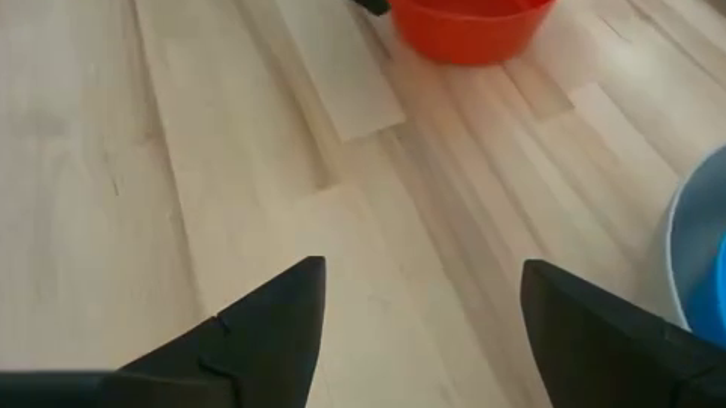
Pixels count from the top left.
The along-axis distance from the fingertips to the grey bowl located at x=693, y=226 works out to 10.4 centimetres.
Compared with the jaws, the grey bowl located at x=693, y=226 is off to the right.
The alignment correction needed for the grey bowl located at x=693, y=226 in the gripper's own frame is 12.7 centimetres right and 3.5 centimetres down.
